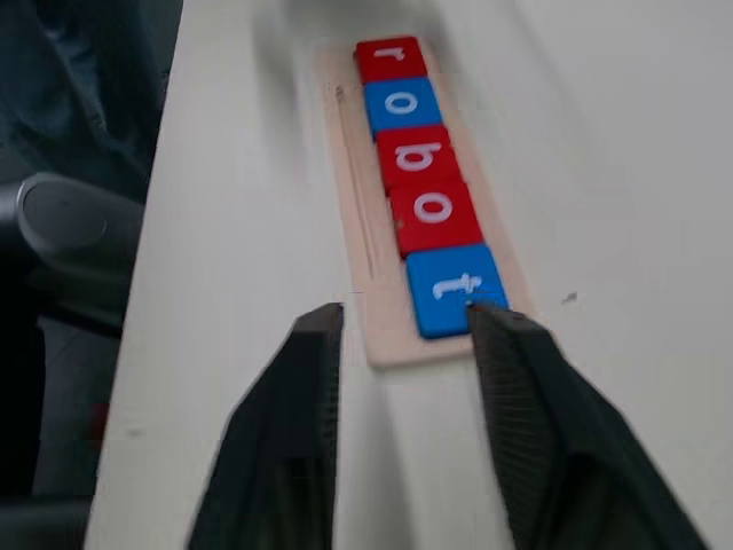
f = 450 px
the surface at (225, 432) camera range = 65 mm.
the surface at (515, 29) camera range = 234 mm.
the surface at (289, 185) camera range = 184 mm.
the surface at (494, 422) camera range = 88 mm.
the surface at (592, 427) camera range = 62 mm.
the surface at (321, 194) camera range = 180 mm.
